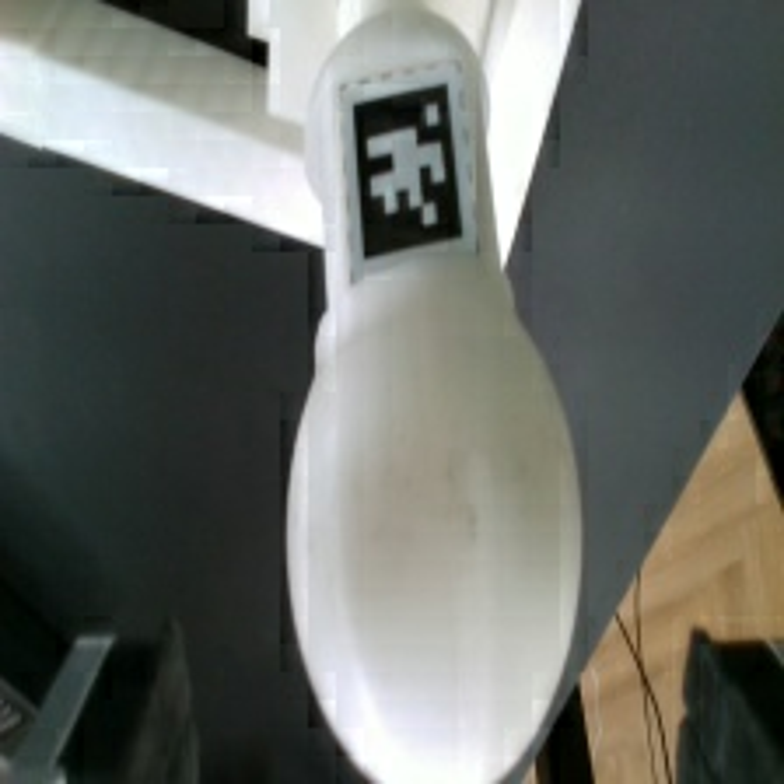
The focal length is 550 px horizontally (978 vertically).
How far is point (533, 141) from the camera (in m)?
0.195
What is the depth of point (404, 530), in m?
0.090
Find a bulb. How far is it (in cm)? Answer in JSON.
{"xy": [435, 544], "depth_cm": 9.0}
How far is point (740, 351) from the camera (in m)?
0.277
